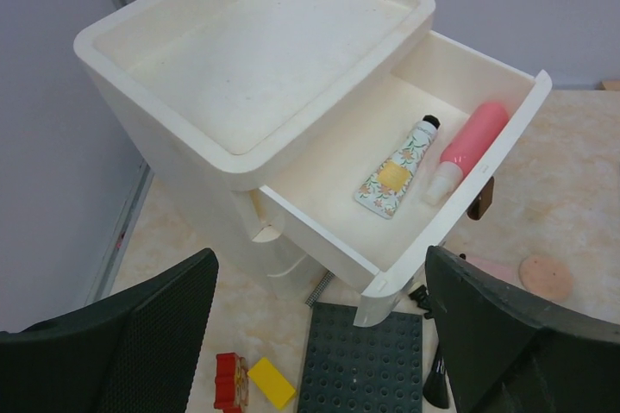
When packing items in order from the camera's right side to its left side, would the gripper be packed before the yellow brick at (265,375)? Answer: yes
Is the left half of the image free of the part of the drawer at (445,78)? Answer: yes
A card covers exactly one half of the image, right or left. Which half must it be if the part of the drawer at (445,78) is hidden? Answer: right
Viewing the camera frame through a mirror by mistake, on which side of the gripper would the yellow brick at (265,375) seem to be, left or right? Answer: right
